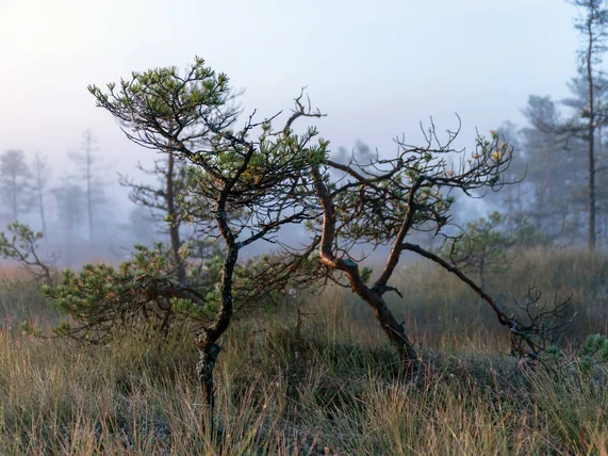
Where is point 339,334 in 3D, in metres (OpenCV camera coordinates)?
(0.38, 1.13, 5.81)

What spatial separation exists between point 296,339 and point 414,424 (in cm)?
194

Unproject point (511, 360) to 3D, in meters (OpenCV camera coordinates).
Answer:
(2.11, 1.35, 5.51)

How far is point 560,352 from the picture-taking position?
479 centimetres

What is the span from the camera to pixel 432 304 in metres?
10.7

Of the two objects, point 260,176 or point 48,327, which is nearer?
point 260,176

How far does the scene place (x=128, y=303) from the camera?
5560 millimetres

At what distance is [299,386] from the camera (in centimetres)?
461

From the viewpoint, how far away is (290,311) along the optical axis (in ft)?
25.6

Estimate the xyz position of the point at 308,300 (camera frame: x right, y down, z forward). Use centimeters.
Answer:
(7, 120, 890)

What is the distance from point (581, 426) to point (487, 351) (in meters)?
2.55

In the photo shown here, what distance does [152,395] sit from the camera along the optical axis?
157 inches

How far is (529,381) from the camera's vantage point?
4.55 meters

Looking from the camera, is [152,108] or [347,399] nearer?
[152,108]

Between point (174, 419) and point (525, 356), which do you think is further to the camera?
point (525, 356)

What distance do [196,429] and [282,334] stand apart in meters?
1.93

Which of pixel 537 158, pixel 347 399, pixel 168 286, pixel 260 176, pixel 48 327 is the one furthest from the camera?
pixel 537 158

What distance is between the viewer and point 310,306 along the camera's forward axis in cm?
782

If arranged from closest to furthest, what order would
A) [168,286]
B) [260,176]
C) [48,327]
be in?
[260,176]
[168,286]
[48,327]

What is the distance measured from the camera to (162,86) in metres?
3.12

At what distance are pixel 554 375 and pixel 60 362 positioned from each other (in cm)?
418

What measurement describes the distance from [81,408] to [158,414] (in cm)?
63

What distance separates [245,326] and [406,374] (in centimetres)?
198
